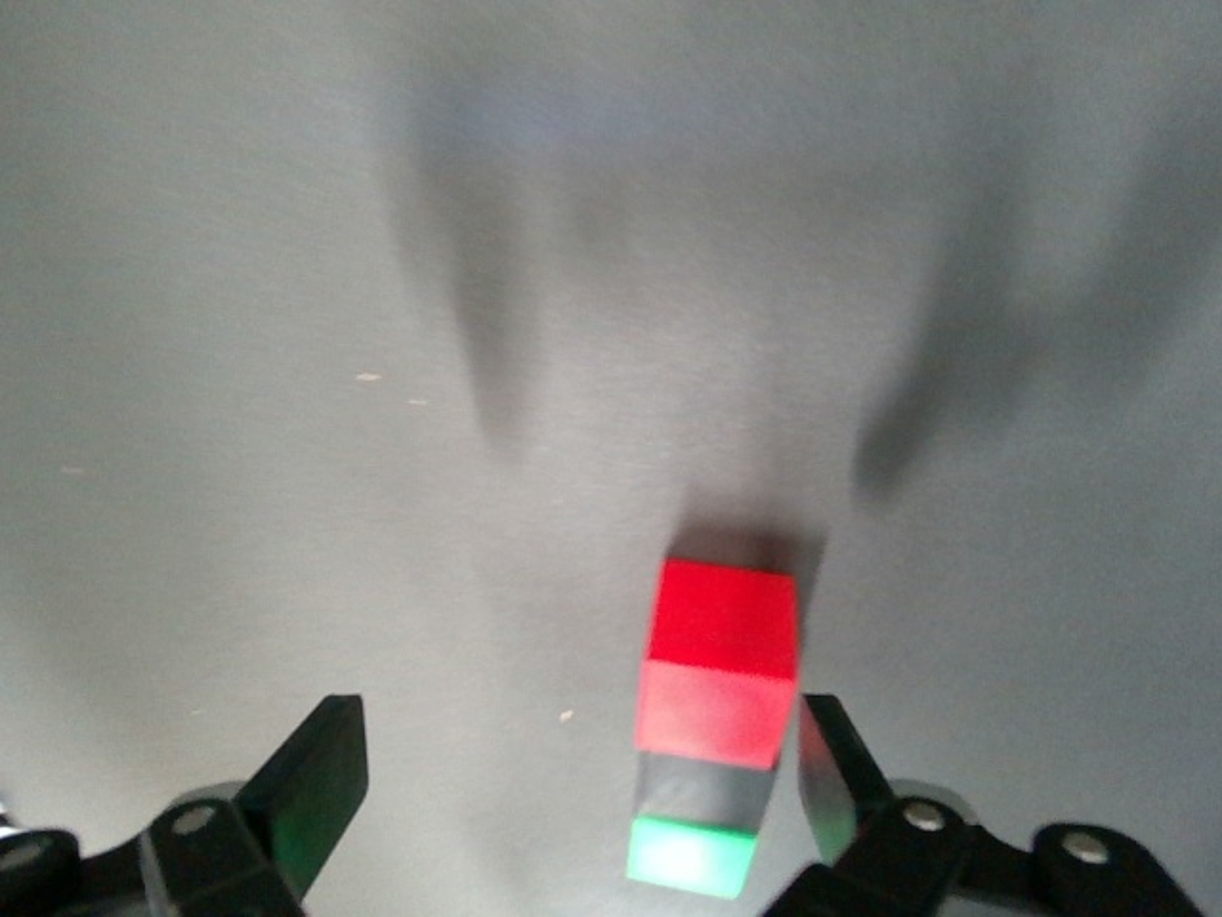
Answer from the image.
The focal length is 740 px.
Prompt: Of the red cube at (718, 677) and the green cube at (680, 854), which is a longer way from the camera?
Response: The green cube

Prompt: Let me know the length of the red cube at (718, 677). Measure in centimetres.
Response: 5 cm

Prompt: How wide is the red cube at (718, 677) where the fingers would close on it in centimetres?
Response: 3 cm

